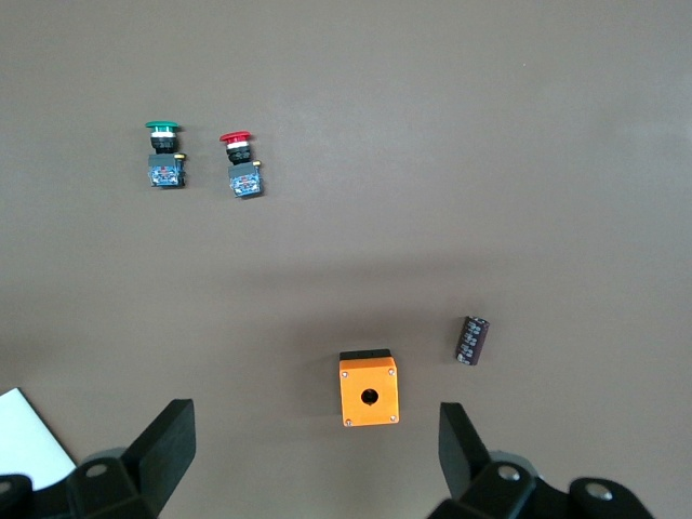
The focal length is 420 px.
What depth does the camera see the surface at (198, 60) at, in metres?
0.523

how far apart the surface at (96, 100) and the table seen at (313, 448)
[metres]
0.555

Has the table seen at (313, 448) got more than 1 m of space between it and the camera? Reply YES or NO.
NO

